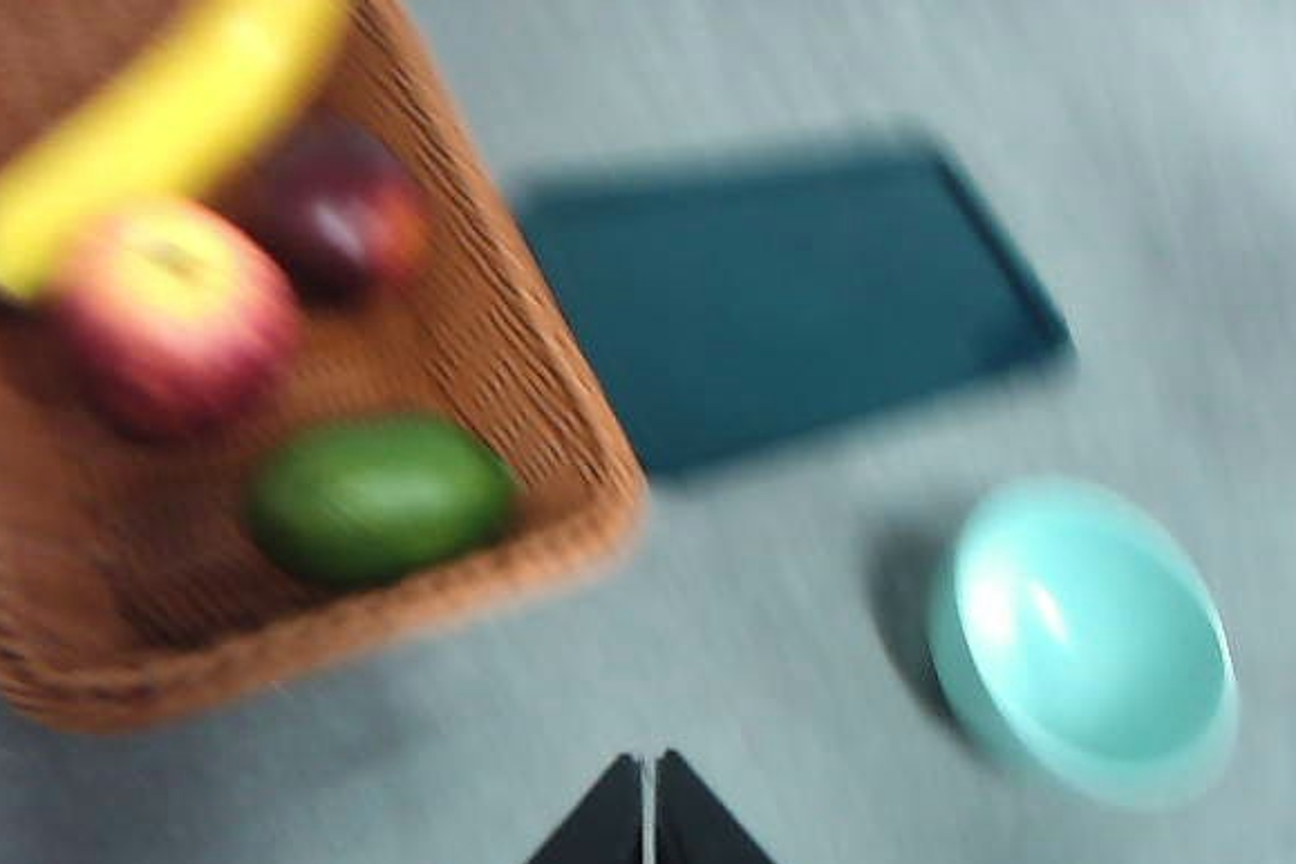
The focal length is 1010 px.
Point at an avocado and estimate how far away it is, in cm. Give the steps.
Location: (379, 495)
Opposite edges: (254, 528), (508, 472)
Span in the image = sqrt((508 - 254)^2 + (528 - 472)^2) = 260 px
Actual span ≈ 8.2 cm
Depth = focal length * actual span / span in the image = 1010 * 8.2 / 260 = 31.9 cm
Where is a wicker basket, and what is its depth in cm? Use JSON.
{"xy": [558, 359], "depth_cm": 36.1}
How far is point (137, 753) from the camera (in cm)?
32.3
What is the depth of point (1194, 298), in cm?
59.2
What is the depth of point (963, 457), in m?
0.48
